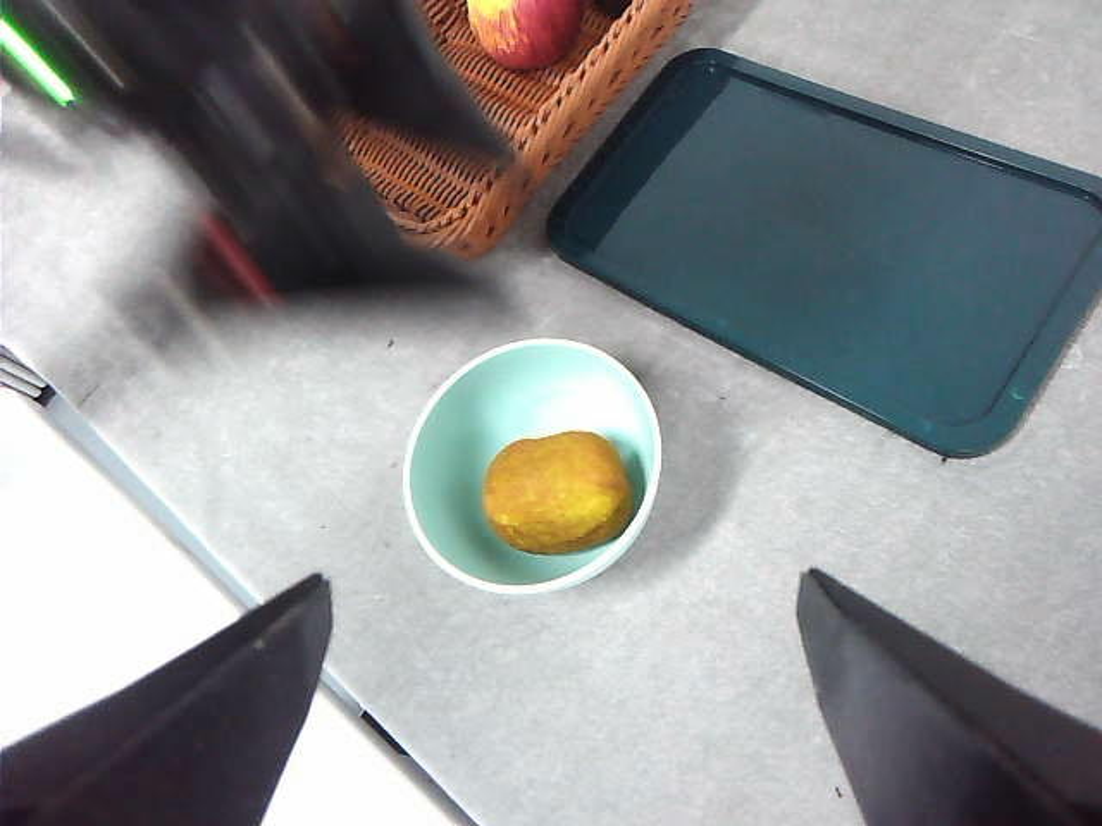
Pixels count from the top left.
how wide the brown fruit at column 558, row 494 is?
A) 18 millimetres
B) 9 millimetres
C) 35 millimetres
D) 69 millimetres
D
